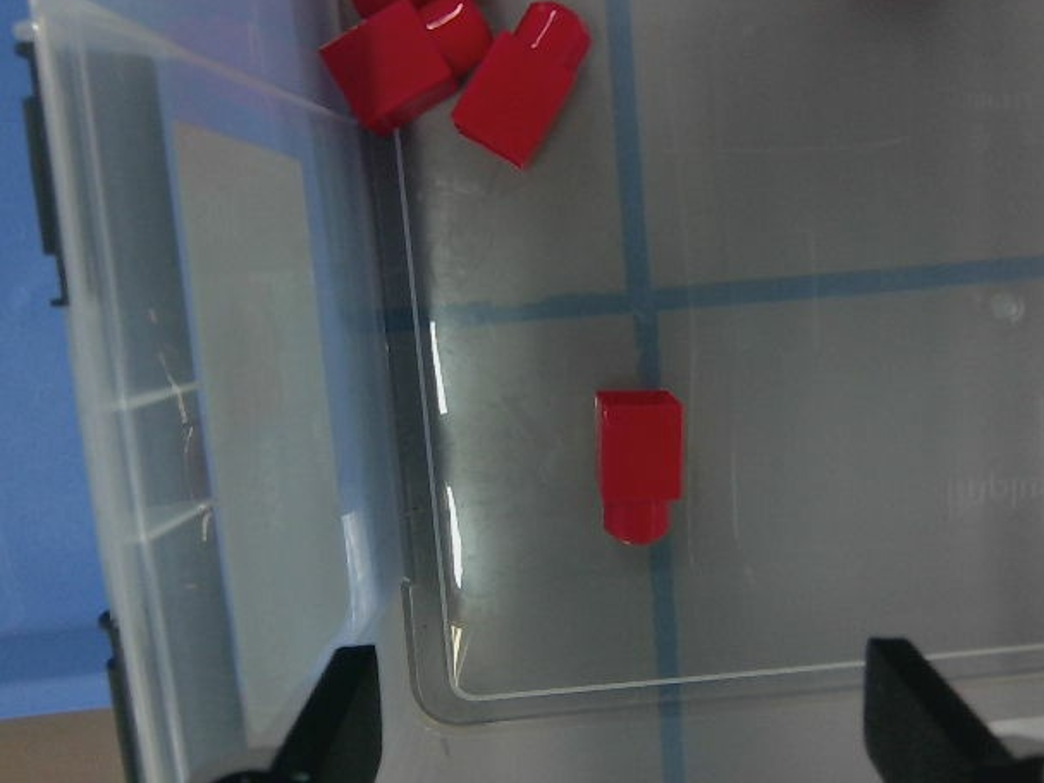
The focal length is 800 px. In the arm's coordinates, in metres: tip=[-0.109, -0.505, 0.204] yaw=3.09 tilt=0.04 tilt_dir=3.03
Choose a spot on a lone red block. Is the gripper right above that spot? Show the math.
Lone red block: at (640, 460)
Going straight down, the gripper lands at: (570, 460)
Gap right in the picture ≈ 0.025 m
Gap up in the picture ≈ 0.008 m
Picture right, in the arm's axes = (cos(yaw), sin(yaw)) = (cos(3.09), sin(3.09)) = (-0.999, 0.052)
Picture up, in the arm's axes = (-sin(yaw), cos(yaw)) = (-0.052, -0.999)
Move = gap right × picture right + gap up × picture up = 0.025 × (-0.999, 0.052) + 0.008 × (-0.052, -0.999) = (-0.025, -0.007) m
Target = tip + move = (-0.109, -0.505) + (-0.025, -0.007) = (-0.134, -0.512) m
Length of the move = √((-0.025)² + (-0.007)²) = 0.026 m
Lined up (within 0.02 m)? 0.026 ≥ 0.02, so no
